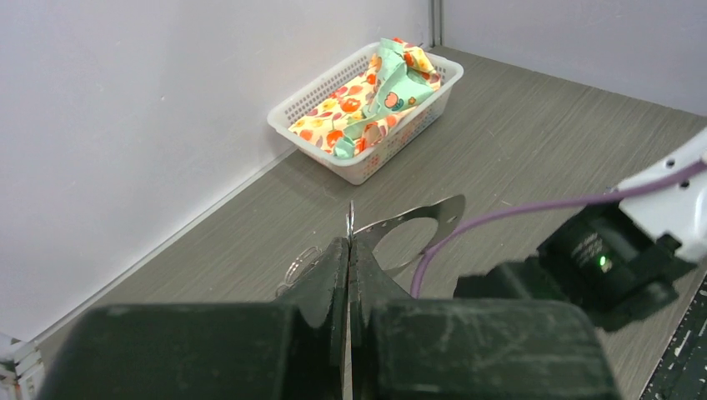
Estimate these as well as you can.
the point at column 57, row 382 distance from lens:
0.030 m
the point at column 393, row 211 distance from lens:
0.651 m
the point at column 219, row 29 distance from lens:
0.615 m
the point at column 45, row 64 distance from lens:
0.484 m
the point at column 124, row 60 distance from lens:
0.542 m
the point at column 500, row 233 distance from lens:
0.580 m
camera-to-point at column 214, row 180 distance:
0.747 m
